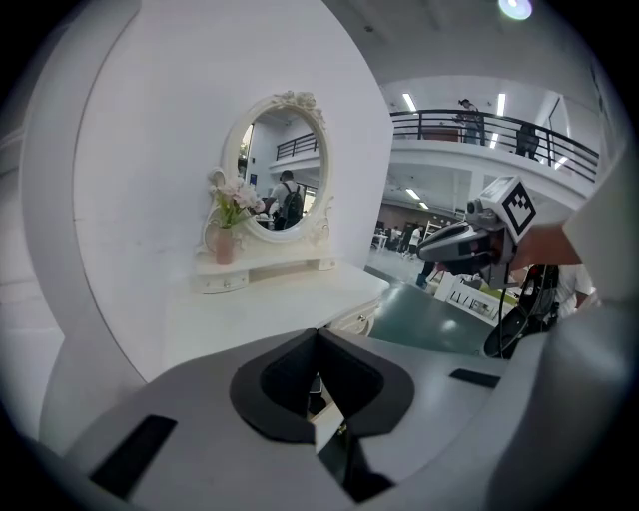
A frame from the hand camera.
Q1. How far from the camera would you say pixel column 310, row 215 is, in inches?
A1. 31.5 in

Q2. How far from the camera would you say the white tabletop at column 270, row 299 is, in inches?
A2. 19.8 in

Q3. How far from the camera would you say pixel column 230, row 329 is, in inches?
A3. 13.4 in

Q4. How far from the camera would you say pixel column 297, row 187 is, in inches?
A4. 27.8 in

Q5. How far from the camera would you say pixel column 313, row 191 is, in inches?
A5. 30.7 in

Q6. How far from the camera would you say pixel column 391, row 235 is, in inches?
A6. 176.2 in

